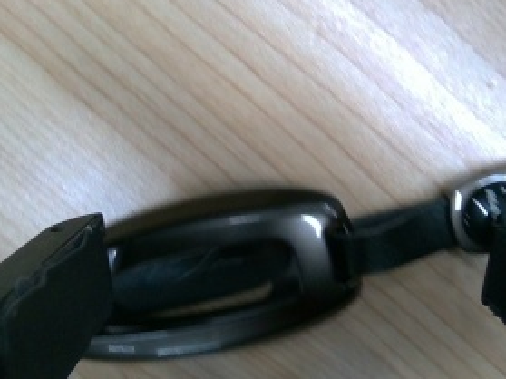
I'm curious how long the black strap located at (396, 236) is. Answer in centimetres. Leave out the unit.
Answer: 3.1
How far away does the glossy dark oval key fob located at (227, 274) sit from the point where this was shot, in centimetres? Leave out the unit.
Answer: 11.1
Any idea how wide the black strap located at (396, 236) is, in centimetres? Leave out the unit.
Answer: 1.4
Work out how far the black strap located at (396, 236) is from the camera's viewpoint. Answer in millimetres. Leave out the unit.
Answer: 103
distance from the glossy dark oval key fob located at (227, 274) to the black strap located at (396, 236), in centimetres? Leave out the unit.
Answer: 4.7
